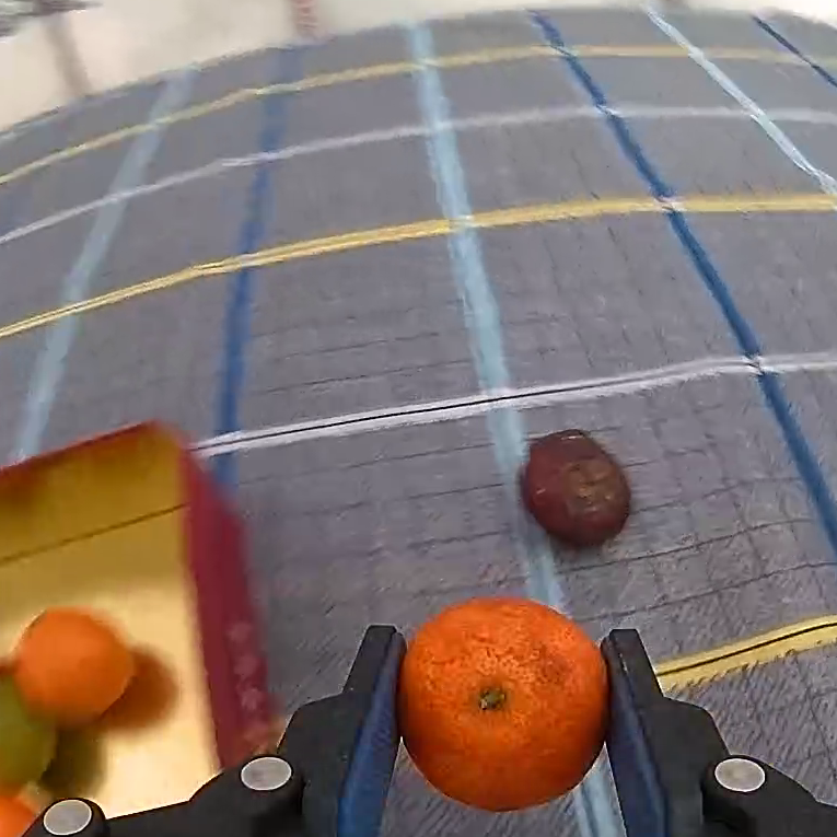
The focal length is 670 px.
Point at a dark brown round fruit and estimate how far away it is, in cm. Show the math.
Pixel: (576, 486)
Endpoints: (529, 443), (619, 533)
Span in pixels = sqrt((619 - 529)^2 + (533 - 443)^2) = 127 px
True span ≈ 3.8 cm
Distance from the camera = focal length * true span / span in pixels = 670 * 3.8 / 127 = 20.0 cm
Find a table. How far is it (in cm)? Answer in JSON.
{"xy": [715, 341], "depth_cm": 25.6}
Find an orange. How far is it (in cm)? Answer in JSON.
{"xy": [501, 702], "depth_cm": 9.8}
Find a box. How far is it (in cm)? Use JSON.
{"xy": [217, 539], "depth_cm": 18.5}
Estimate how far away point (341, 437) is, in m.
0.24
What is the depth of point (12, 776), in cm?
14.8
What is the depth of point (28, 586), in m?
0.20
